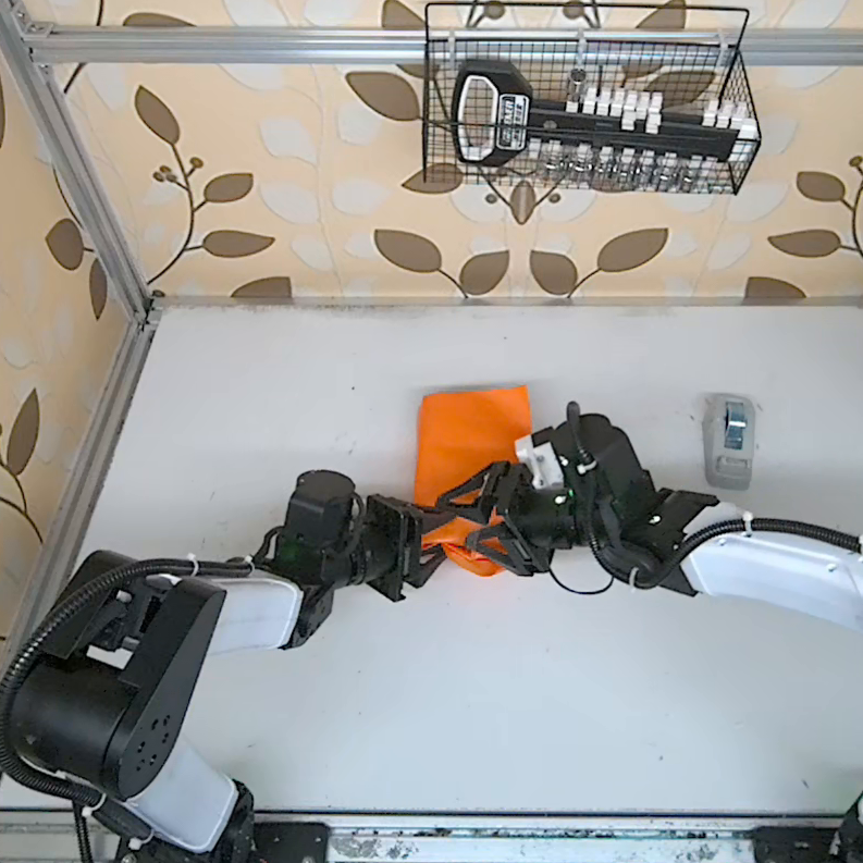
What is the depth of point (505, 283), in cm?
124.2
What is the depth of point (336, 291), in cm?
124.5
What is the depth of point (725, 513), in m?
0.660
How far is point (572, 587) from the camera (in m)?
0.752
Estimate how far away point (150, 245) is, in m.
1.194
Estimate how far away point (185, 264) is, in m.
1.212
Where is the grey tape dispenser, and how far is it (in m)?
(727, 419), 1.021 m
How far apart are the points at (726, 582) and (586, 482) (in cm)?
14.2
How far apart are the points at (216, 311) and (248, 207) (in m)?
0.189
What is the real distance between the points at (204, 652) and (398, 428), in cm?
53.1
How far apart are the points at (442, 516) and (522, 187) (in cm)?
49.4
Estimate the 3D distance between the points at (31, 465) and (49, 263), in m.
0.265
